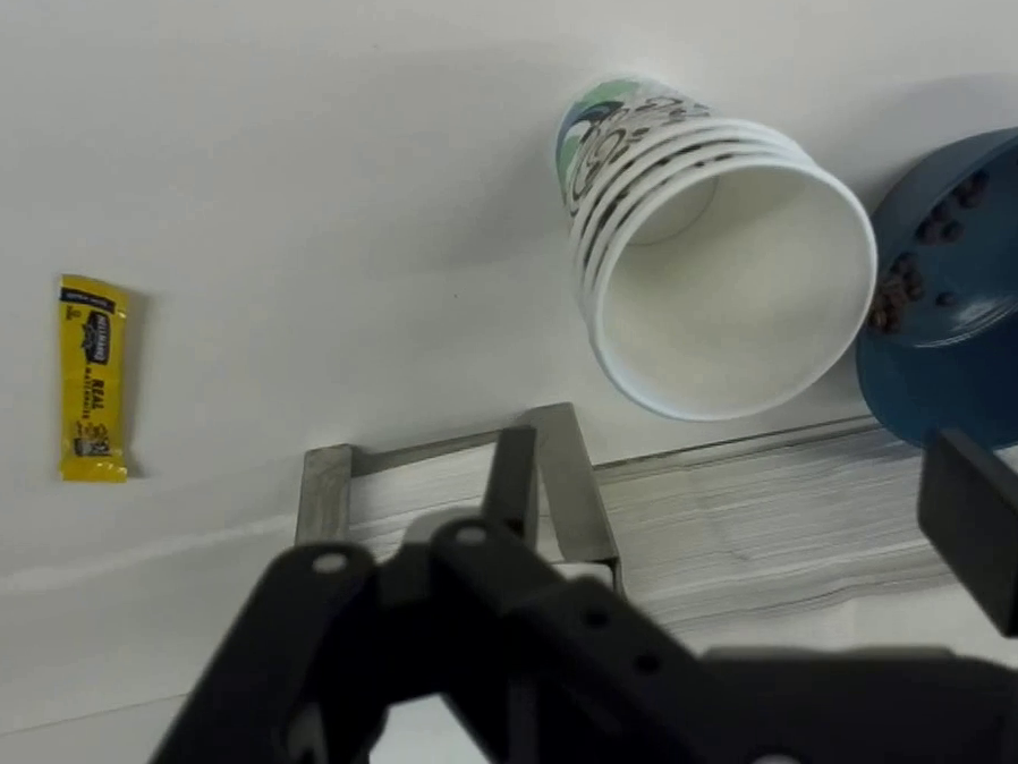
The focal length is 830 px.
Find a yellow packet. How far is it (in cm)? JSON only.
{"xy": [94, 379], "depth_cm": 37.5}
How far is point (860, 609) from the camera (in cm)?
40.3
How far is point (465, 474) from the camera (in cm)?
42.4
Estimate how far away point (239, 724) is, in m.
0.084
